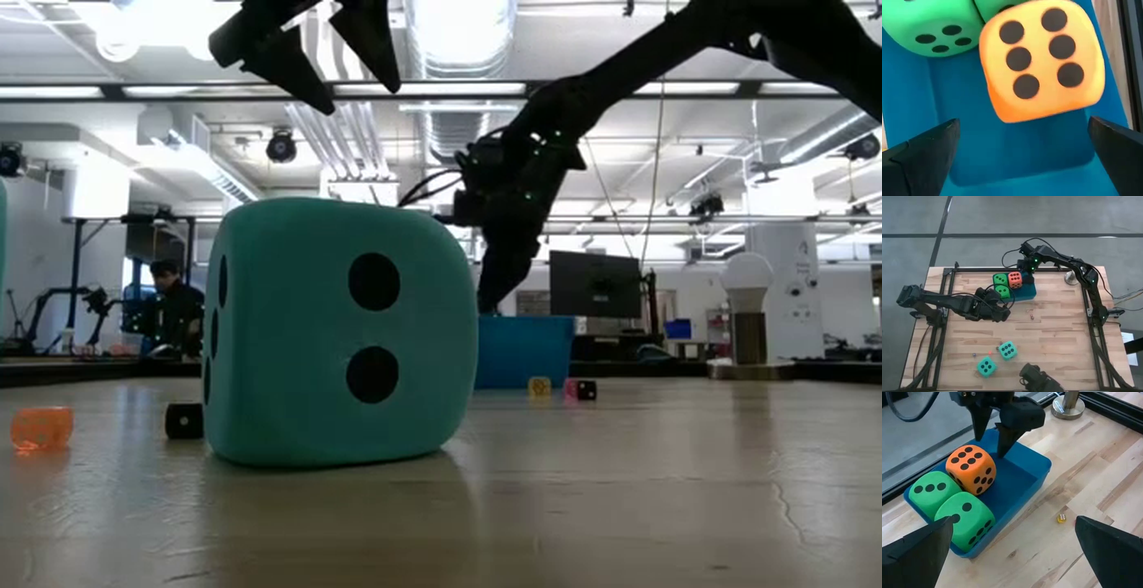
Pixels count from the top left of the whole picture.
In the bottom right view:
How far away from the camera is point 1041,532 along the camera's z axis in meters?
0.35

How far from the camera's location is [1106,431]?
20.36 inches

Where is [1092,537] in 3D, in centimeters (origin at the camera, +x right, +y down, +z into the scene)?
(4.1, 2.5, 9.4)

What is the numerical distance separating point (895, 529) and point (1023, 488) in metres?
0.29

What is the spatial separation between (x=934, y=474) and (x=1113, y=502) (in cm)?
37.6

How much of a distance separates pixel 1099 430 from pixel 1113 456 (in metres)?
0.10

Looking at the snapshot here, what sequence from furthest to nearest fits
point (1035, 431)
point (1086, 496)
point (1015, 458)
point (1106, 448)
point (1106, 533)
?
point (1035, 431) > point (1106, 448) > point (1015, 458) > point (1086, 496) > point (1106, 533)

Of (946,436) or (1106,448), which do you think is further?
(946,436)

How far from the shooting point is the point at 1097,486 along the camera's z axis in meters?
0.41

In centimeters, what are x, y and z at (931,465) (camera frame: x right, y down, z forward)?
(-20.6, -6.3, 43.0)

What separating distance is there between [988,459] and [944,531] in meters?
0.28

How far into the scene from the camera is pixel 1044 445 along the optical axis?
48.9 cm

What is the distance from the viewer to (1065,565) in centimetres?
31.9

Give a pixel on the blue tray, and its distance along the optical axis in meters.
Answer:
[1038,465], 0.398 meters

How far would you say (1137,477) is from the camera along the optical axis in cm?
42.6

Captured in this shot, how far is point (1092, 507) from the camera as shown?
15.12 inches

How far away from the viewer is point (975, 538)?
28.6cm

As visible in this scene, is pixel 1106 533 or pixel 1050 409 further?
pixel 1050 409
